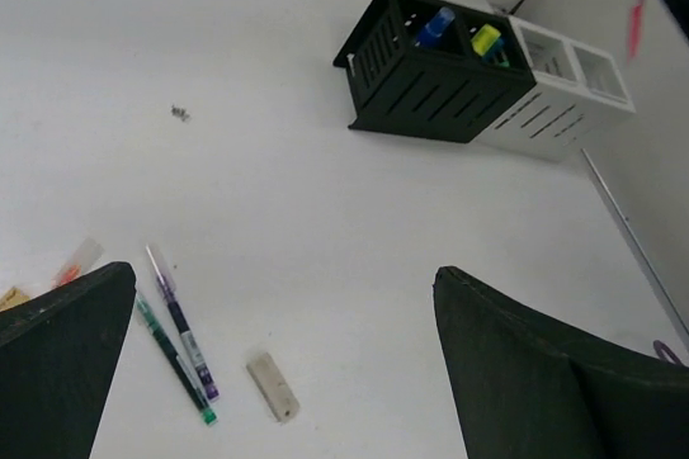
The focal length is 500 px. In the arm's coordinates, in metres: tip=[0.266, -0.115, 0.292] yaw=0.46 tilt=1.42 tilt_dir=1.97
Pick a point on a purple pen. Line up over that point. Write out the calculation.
Purple pen: pixel (165, 282)
Where the gripper would land: (144, 409)
Gap right in the image ≈ 0.001 m
Gap up in the image ≈ 0.102 m
Image right, in the arm's axes = (cos(yaw), sin(yaw)) = (cos(0.46), sin(0.46)) = (0.896, 0.444)
Image up, in the arm's axes = (-sin(yaw), cos(yaw)) = (-0.444, 0.896)
Move = gap right × image right + gap up × image up = 0.001 × (0.896, 0.444) + 0.102 × (-0.444, 0.896) = (-0.044, 0.092) m
Goal = tip + move = (0.266, -0.115) + (-0.044, 0.092) = (0.222, -0.023) m
Distance to move = √((-0.044)² + 0.092²) = 0.102 m
Lined up before moving (within 0.02 m)? 0.102 ≥ 0.02, so no
